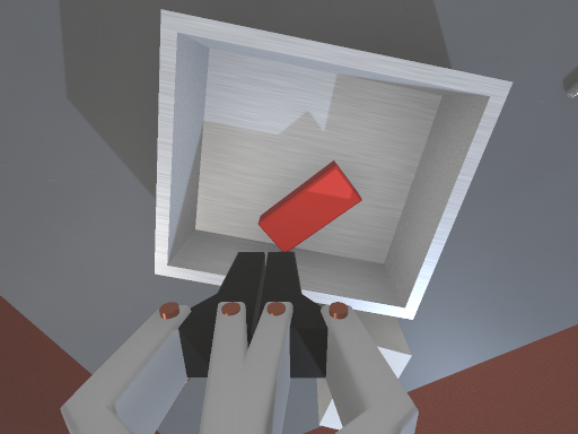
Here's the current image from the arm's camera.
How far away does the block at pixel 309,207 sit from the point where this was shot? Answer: roughly 19.2 cm
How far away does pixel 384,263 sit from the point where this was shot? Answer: roughly 22.4 cm
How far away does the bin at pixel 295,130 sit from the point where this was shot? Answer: roughly 19.3 cm
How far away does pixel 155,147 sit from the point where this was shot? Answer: roughly 20.3 cm
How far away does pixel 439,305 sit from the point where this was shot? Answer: roughly 24.1 cm
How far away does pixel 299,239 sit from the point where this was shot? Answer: roughly 20.1 cm
